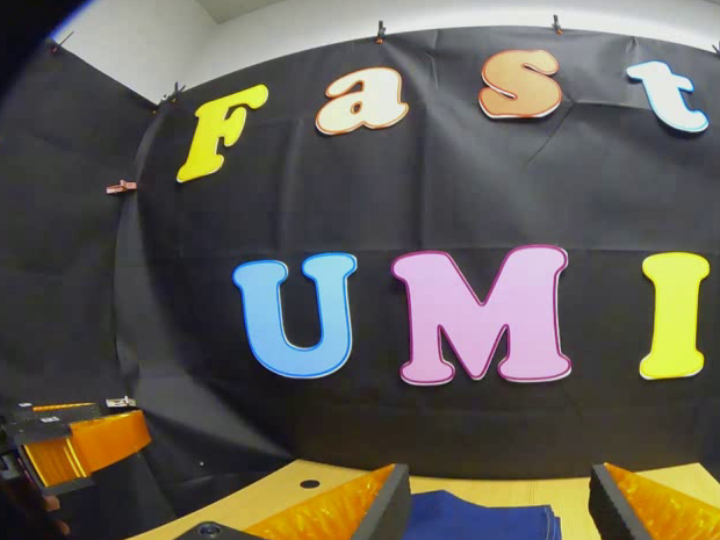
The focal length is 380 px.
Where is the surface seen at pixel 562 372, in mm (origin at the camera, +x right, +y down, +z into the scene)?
(410, 242, 659)

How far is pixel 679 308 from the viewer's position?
565 mm

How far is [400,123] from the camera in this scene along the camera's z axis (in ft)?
2.866

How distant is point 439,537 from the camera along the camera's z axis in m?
0.468

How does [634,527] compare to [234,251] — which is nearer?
[634,527]

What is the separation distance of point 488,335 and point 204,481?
0.964 metres

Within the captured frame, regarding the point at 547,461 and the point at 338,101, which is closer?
the point at 547,461

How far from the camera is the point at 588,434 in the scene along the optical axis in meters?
0.628

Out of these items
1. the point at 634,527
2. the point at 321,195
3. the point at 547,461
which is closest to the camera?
the point at 634,527

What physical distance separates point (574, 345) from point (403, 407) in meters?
0.419

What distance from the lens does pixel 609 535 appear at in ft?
0.236

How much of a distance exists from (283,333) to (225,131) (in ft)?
2.390

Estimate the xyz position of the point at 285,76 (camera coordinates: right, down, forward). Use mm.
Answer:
(-302, -695, 1050)

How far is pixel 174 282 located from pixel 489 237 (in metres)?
0.946

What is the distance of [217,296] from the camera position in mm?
1015

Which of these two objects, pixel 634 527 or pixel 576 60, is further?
pixel 576 60

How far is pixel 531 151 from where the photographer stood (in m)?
0.741

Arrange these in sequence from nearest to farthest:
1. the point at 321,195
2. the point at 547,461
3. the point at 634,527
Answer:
the point at 634,527 < the point at 547,461 < the point at 321,195

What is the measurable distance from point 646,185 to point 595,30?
2.016 feet

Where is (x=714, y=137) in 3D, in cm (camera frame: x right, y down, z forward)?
(81.1, -42.2, 55.0)

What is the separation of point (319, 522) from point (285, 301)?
855 mm

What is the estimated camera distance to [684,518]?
5.2cm

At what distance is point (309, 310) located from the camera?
2.953 ft
